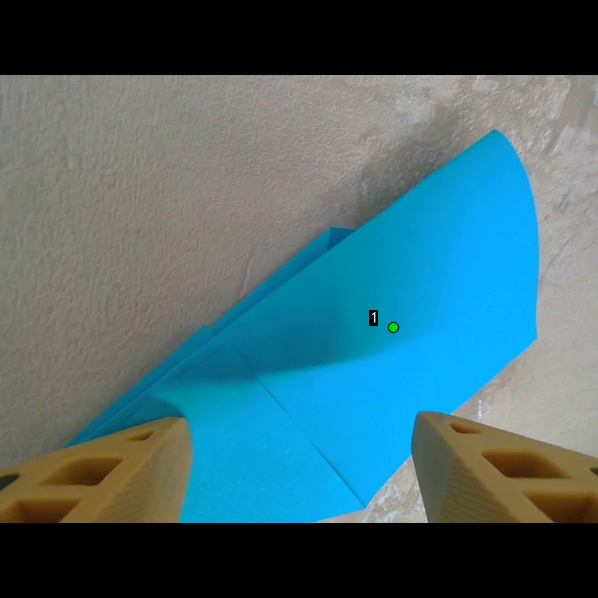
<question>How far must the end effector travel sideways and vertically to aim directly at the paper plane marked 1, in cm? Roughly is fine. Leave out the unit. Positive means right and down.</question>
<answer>[3, -1]</answer>
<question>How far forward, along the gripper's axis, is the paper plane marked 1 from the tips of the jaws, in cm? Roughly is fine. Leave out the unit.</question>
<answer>3</answer>
